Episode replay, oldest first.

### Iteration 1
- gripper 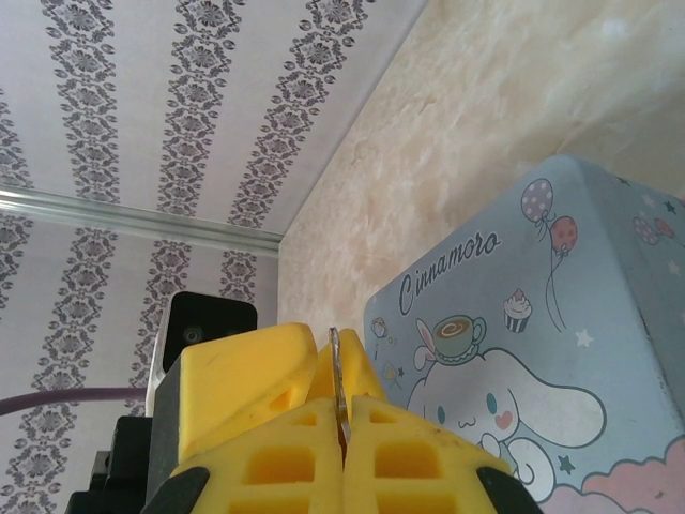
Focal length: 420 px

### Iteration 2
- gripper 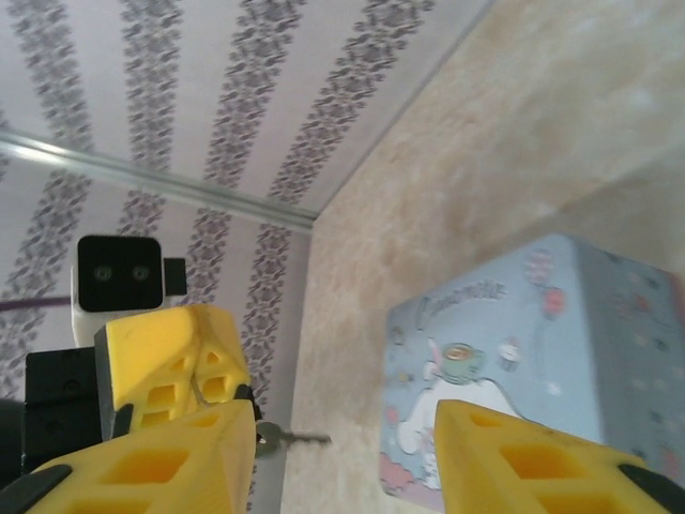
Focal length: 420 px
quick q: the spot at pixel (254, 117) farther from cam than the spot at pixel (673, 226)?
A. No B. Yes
B
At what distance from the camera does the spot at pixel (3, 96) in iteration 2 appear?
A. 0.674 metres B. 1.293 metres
A
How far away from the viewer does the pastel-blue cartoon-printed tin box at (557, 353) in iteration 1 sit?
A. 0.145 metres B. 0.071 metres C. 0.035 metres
A
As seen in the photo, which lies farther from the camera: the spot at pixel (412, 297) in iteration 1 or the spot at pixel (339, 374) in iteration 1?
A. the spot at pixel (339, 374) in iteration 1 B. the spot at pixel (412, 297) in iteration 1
B
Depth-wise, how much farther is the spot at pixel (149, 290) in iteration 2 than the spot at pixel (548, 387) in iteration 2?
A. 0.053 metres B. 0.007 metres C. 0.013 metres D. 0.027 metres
A
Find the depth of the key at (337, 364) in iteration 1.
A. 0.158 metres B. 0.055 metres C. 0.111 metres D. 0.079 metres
C
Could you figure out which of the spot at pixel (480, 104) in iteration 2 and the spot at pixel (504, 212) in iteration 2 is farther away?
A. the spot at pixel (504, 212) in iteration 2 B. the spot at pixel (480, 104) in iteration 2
B
